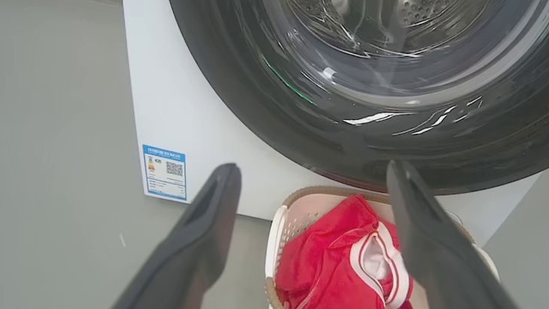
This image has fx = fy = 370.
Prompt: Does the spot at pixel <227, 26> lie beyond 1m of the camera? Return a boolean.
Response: False

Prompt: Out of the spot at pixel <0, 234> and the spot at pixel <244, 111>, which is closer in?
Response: The spot at pixel <244, 111>.

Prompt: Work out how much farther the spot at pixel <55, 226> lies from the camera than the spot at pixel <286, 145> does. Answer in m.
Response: 0.106m.

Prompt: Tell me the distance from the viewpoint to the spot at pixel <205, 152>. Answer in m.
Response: 0.585m.

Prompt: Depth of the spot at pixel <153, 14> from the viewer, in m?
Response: 0.452m.

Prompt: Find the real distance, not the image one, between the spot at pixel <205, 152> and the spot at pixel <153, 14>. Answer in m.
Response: 0.216m.

